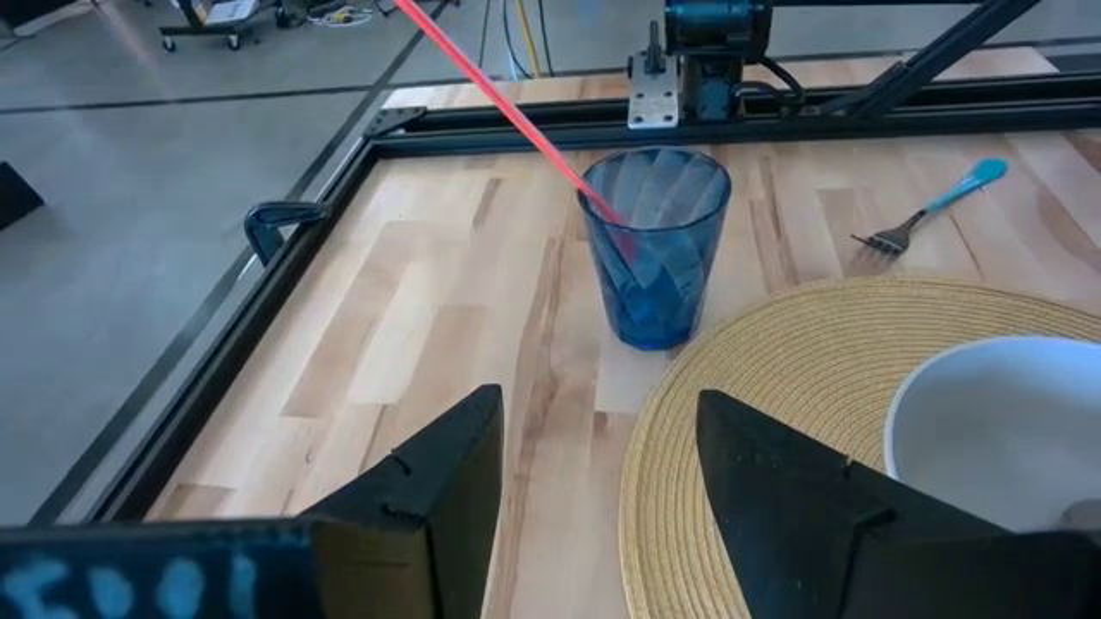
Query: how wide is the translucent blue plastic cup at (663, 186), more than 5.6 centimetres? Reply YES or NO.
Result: YES
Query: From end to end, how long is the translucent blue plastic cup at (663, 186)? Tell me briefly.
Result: Around 12.8 centimetres, longest side.
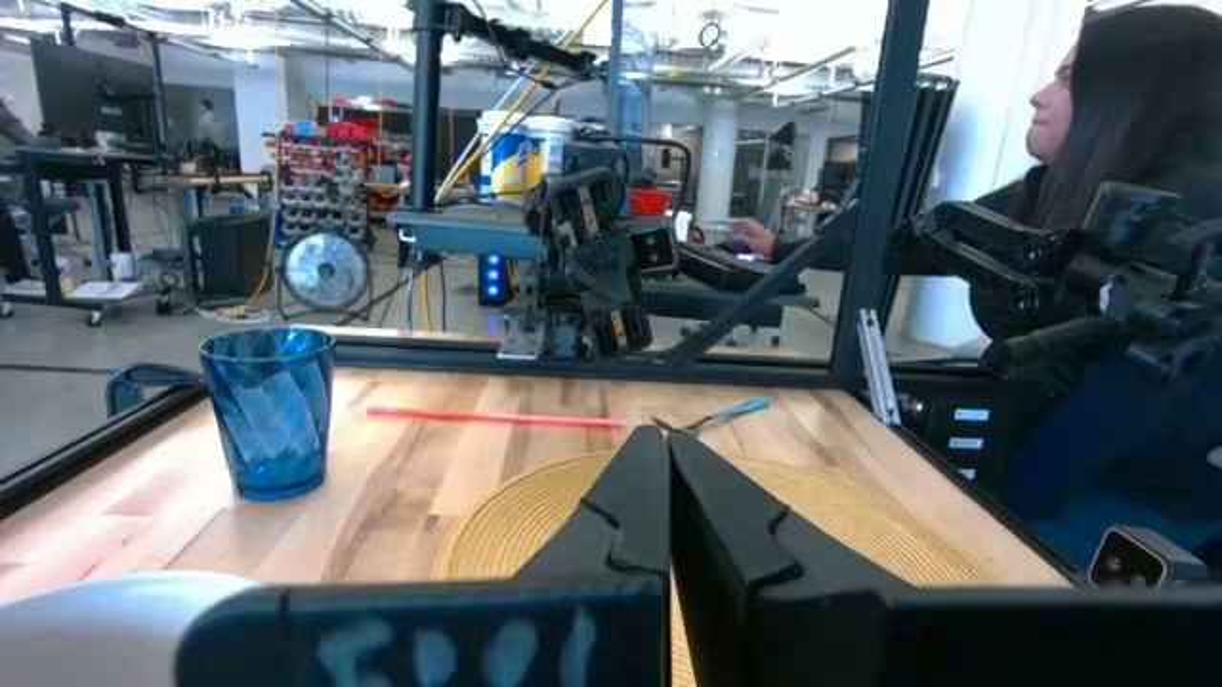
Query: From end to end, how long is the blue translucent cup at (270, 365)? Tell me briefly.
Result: Around 11.8 centimetres, longest side.
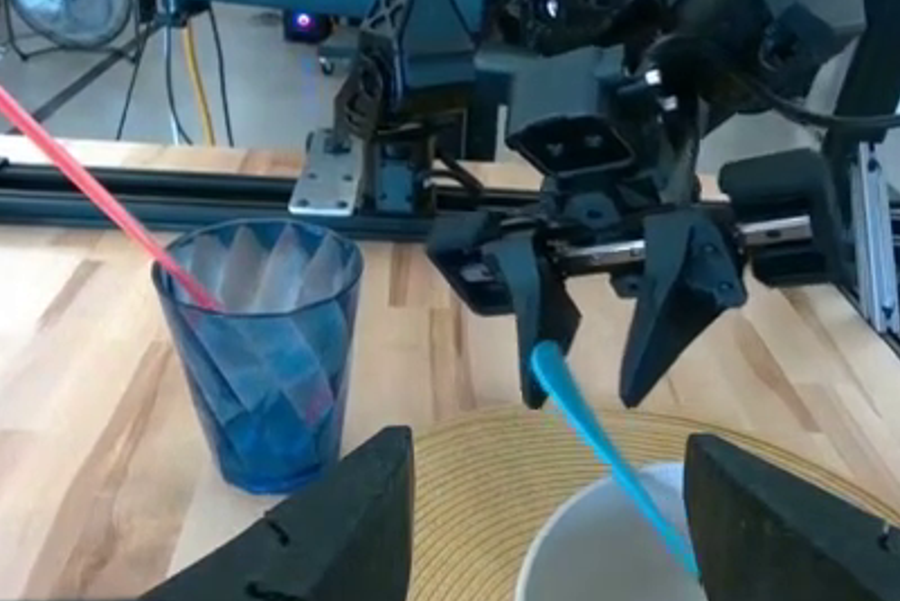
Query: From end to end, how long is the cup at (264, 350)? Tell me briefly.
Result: Around 12.9 centimetres, longest side.
